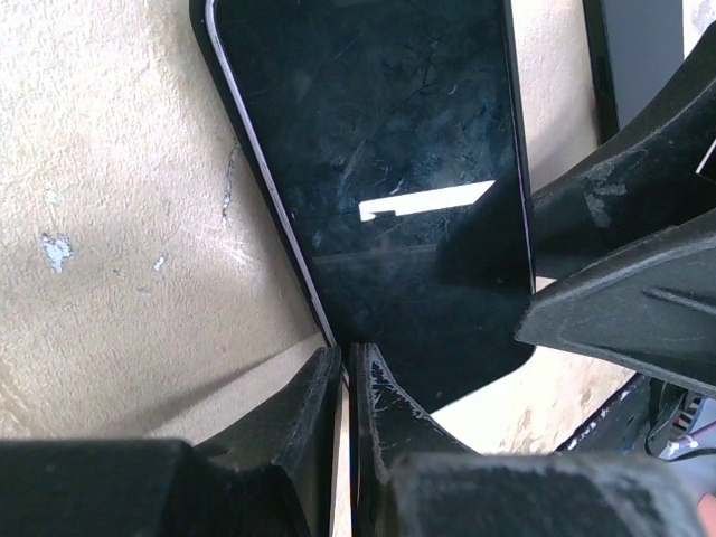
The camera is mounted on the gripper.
1. Compute the lateral displacement of the phone at (367,84) from the center of the fingertips.
0.6 cm to the right
2. How far to go forward till I'm level with the phone at (367,84)?
a. 2.1 cm
b. 3.8 cm
b. 3.8 cm
